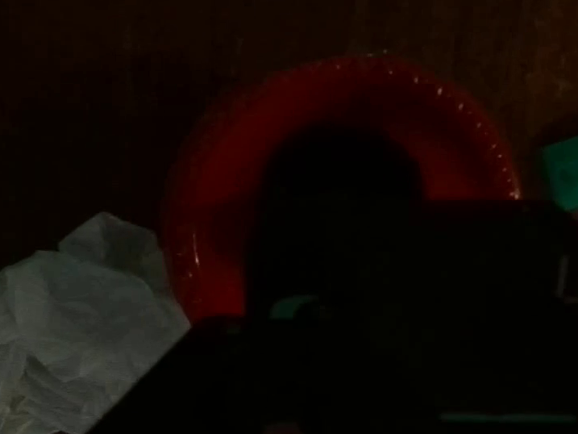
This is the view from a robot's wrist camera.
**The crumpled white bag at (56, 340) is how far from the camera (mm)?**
Estimated at 293 millimeters.

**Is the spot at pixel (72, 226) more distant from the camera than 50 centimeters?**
nope

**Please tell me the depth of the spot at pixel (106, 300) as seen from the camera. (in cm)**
28.8 centimeters.

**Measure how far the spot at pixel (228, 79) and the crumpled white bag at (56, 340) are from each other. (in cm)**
Roughly 15.2 centimeters in a straight line.

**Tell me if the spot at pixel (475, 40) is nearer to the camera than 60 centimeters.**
yep

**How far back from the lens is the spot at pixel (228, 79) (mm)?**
Around 282 millimeters.

